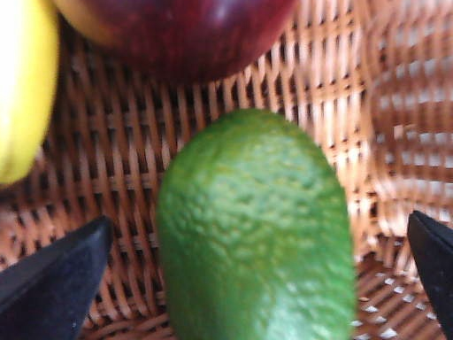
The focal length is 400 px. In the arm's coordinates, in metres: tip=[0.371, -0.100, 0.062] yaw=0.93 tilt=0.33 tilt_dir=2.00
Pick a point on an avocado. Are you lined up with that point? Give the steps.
Avocado: pixel (255, 243)
Spot straight below the gripper: (264, 224)
Error right in the picture ≈ -0.007 m
Error up in the picture ≈ 0.002 m
Picture right, in the arm's axes = (cos(yaw), sin(yaw)) = (cos(0.93), sin(0.93)) = (0.598, 0.802)
Picture up, in the arm's axes = (-sin(yaw), cos(yaw)) = (-0.802, 0.598)
Move = error right × picture right + error up × picture up = -0.007 × (0.598, 0.802) + 0.002 × (-0.802, 0.598) = (-0.006, -0.004) m
Target = tip + move = (0.371, -0.100) + (-0.006, -0.004) = (0.365, -0.104) m
Length of the move = √((-0.006)² + (-0.004)²) = 0.007 m
Lined up (within 0.02 m)? 0.007 < 0.02, so yes
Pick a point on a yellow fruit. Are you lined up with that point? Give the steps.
Yellow fruit: pixel (3, 48)
Spot straight below the gripper: (264, 224)
Error right in the picture ≈ -0.067 m
Error up in the picture ≈ 0.052 m
Picture right, in the arm's axes = (cos(yaw), sin(yaw)) = (cos(0.93), sin(0.93)) = (0.598, 0.802)
Picture up, in the arm's axes = (-sin(yaw), cos(yaw)) = (-0.802, 0.598)
Move = error right × picture right + error up × picture up = -0.067 × (0.598, 0.802) + 0.052 × (-0.802, 0.598) = (-0.082, -0.023) m
Target = tip + move = (0.371, -0.100) + (-0.082, -0.023) = (0.289, -0.123) m
Length of the move = √((-0.082)² + (-0.023)²) = 0.085 m
Lined up (within 0.02 m)? 0.085 ≥ 0.02, so no
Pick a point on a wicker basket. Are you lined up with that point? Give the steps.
Wicker basket: pixel (432, 74)
Spot straight below the gripper: (264, 224)
Error right in the picture ≈ 0.054 m
Error up in the picture ≈ 0.045 m
Picture right, in the arm's axes = (cos(yaw), sin(yaw)) = (cos(0.93), sin(0.93)) = (0.598, 0.802)
Picture up, in the arm's axes = (-sin(yaw), cos(yaw)) = (-0.802, 0.598)
Move = error right × picture right + error up × picture up = 0.054 × (0.598, 0.802) + 0.045 × (-0.802, 0.598) = (-0.004, 0.070) m
Target = tip + move = (0.371, -0.100) + (-0.004, 0.070) = (0.367, -0.030) m
Length of the move = √((-0.004)² + 0.070²) = 0.070 m
Lined up (within 0.02 m)? 0.070 ≥ 0.02, so no
